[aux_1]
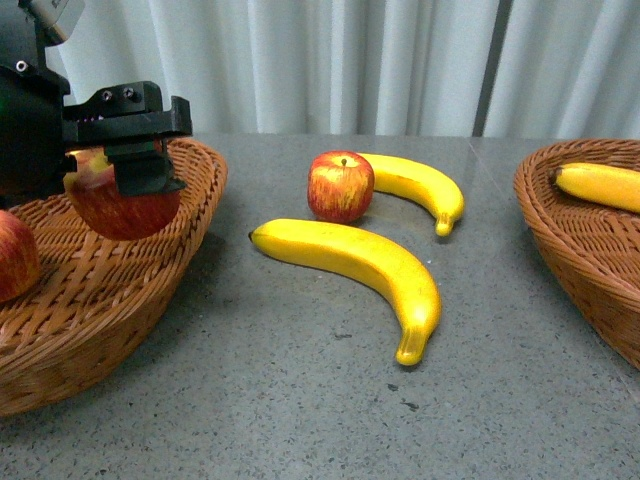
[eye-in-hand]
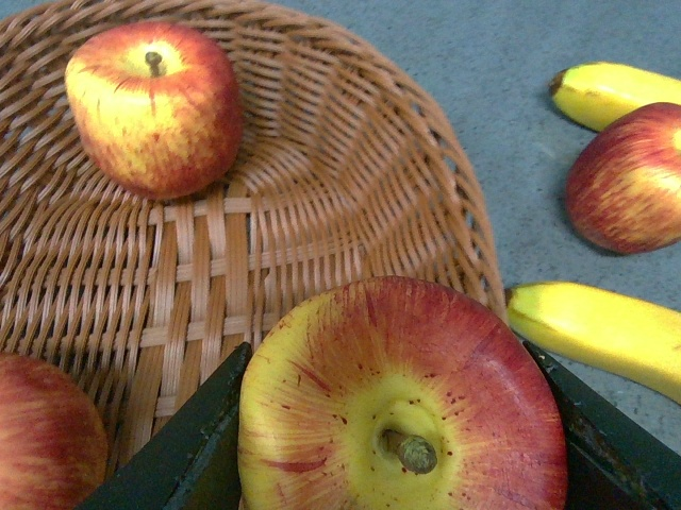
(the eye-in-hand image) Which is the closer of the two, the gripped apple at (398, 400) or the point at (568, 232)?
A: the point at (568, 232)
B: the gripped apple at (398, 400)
B
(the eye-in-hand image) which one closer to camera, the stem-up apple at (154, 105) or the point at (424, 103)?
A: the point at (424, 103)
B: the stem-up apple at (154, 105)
B
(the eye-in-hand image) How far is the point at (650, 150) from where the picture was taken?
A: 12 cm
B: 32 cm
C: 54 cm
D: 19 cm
D
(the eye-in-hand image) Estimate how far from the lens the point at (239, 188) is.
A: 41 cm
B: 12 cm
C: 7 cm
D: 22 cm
D
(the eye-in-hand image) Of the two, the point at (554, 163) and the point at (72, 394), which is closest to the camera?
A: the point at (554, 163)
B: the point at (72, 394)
B
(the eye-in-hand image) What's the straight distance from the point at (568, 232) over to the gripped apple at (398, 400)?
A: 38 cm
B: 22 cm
B
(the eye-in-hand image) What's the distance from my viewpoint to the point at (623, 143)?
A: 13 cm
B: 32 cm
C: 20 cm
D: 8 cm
C
